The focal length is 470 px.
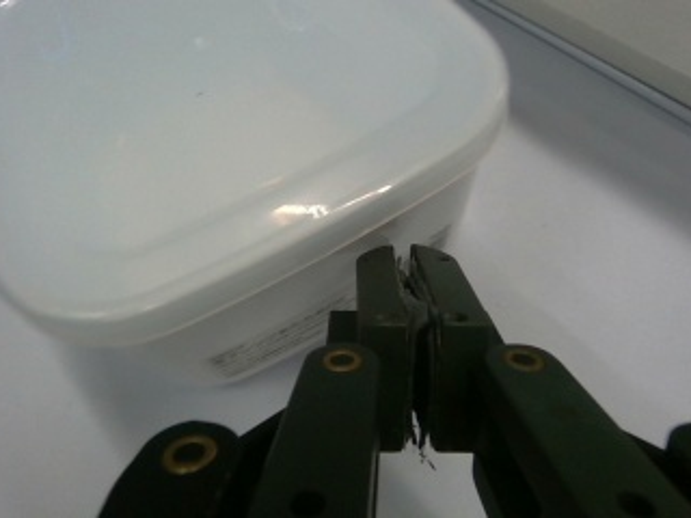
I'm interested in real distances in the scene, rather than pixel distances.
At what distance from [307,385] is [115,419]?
0.100 meters

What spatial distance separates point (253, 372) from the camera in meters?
0.138

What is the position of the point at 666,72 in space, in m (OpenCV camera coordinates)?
(0.114, -0.067, 0.162)

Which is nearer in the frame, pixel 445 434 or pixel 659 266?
pixel 445 434

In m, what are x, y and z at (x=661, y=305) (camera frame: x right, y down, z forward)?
(0.097, 0.014, 0.139)

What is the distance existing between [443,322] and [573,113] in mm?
141

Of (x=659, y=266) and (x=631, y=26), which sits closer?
(x=659, y=266)

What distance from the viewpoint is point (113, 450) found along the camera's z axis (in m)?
0.134

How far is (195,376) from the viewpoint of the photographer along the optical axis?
0.136 metres

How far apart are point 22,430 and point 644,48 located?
0.240 meters

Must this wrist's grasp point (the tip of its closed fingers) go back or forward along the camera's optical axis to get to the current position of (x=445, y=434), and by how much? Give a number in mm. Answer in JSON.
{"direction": "back", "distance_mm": 37}

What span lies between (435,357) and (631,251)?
108 millimetres

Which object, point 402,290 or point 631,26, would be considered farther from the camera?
point 631,26

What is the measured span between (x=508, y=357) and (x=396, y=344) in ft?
0.058

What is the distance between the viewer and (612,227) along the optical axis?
6.01 inches

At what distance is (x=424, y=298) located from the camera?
8.9 centimetres

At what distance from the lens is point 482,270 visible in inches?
5.89

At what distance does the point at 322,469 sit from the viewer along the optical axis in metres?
0.051

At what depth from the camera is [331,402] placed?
0.062 metres

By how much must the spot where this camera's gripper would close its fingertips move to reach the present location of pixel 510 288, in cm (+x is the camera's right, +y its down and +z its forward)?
(3.9, 0.3, 3.4)

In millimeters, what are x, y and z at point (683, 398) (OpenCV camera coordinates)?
(94, 39, 127)

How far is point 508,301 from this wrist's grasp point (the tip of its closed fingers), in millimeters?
50

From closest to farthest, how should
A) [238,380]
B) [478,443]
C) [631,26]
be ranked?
[478,443] → [238,380] → [631,26]

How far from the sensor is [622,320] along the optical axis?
138 millimetres

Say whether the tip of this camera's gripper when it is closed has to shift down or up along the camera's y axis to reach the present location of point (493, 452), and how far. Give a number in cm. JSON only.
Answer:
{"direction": "down", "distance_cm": 2.1}

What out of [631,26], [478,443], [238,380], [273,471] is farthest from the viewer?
[631,26]

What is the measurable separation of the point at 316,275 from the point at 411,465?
61 mm
